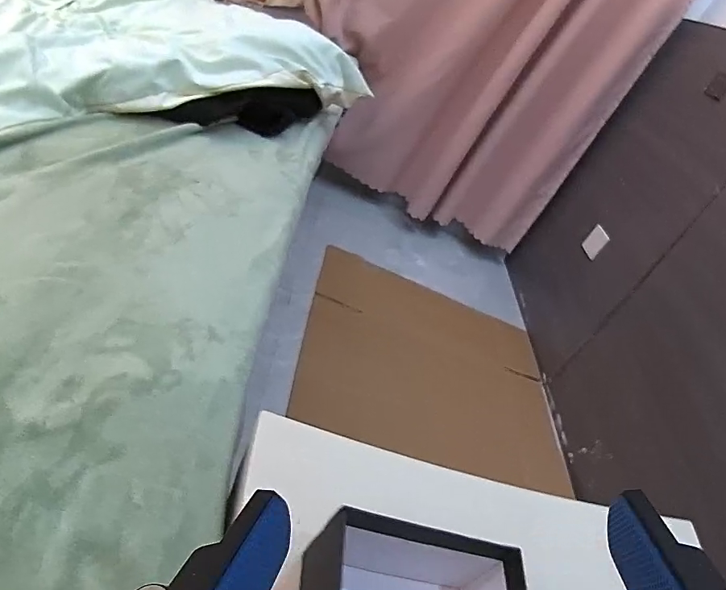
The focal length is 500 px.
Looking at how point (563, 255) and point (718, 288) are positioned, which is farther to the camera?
point (563, 255)

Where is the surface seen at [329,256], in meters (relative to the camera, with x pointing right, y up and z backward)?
(-0.093, 0.104, -1.344)

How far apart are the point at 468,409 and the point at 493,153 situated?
870 mm

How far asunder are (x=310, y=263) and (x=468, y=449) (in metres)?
0.611

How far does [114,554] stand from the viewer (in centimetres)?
19.6

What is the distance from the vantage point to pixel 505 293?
164.2 centimetres

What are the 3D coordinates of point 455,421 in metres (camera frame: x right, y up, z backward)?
(0.201, -0.276, -1.049)

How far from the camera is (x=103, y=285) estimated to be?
0.326 metres

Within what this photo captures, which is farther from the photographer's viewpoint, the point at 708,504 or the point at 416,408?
the point at 416,408

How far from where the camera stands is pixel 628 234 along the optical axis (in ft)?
3.949

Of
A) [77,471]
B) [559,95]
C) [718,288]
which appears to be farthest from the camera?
[559,95]

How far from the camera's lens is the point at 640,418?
3.010 feet

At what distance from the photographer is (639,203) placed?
1.208 meters

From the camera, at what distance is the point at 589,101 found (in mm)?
1385

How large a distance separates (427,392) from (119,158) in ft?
2.712

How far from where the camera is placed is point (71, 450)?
0.226m

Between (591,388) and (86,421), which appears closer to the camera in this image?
(86,421)

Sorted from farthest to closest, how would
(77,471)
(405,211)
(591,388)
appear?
1. (405,211)
2. (591,388)
3. (77,471)

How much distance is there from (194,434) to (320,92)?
58.9cm

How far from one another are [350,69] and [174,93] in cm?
31.5

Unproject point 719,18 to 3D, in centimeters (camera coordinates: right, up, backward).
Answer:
(107.9, 96.2, -111.7)

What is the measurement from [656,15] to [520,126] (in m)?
0.610

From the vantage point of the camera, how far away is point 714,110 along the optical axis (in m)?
1.019
